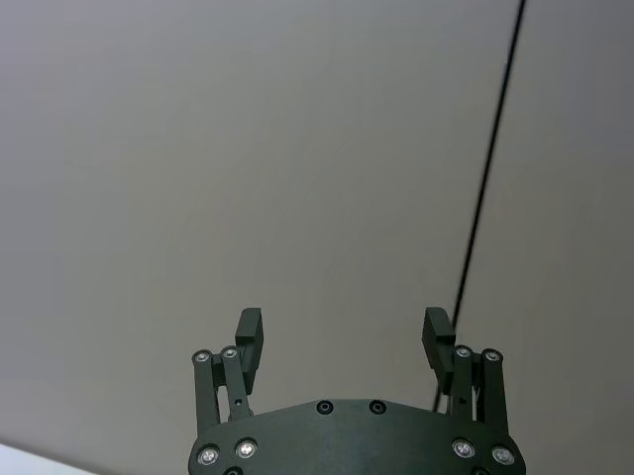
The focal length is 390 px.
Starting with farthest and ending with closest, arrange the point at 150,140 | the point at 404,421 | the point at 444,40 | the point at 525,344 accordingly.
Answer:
the point at 150,140 → the point at 525,344 → the point at 444,40 → the point at 404,421

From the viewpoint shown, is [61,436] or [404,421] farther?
[61,436]

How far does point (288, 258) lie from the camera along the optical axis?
30.7cm

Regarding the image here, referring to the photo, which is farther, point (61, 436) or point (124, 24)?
point (61, 436)

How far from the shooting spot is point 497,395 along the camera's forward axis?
138mm

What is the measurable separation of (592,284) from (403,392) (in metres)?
0.16

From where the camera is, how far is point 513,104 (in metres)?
0.26

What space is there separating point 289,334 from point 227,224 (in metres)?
0.10

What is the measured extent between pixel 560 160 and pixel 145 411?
0.40m

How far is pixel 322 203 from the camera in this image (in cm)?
29.5

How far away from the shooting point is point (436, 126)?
27.0 cm

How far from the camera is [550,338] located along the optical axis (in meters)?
0.28

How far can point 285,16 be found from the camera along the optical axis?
0.910ft

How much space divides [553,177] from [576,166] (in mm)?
15

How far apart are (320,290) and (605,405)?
0.727 ft

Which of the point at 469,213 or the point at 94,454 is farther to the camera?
the point at 94,454

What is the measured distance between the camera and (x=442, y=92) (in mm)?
266

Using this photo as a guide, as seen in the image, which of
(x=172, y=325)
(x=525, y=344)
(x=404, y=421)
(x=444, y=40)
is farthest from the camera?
(x=172, y=325)

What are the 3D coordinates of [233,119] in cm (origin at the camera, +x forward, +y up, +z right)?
(29.7, 9.1, -6.5)

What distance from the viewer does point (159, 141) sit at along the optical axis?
0.31m

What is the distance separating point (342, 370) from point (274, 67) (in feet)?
0.79

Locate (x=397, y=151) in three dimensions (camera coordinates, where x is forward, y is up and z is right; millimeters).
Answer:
(278, 61, 56)

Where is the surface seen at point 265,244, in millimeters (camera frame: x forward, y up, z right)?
(309, -6, -42)
